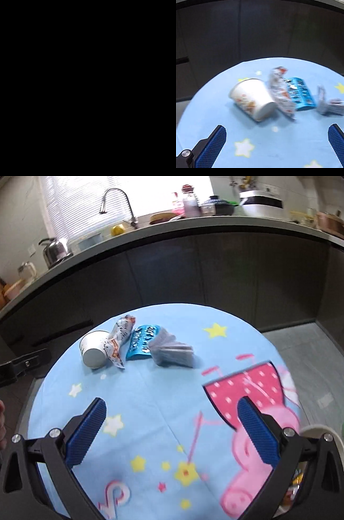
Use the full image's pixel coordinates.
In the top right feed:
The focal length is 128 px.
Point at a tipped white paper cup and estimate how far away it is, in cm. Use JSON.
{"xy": [253, 101], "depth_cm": 23.3}
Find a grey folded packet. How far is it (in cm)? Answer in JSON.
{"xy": [332, 106], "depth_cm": 27.8}
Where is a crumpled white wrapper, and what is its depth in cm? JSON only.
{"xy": [281, 93], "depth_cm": 26.5}
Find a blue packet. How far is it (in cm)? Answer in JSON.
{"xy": [301, 93], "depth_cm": 31.2}
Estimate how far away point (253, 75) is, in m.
0.346
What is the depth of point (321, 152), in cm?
22.8
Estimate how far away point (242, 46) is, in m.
0.724
